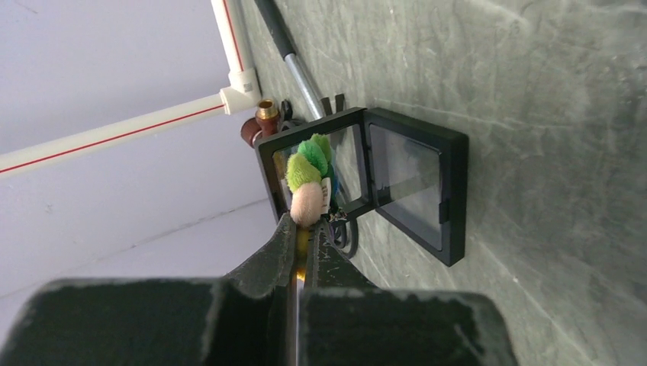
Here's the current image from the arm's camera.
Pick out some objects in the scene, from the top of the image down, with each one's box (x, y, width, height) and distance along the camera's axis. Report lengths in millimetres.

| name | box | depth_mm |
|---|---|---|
| white plastic pipe | [0, 0, 261, 179] | 410 |
| metal rod | [285, 53, 40, 67] | 259 |
| black display frame | [255, 108, 213, 158] | 136 |

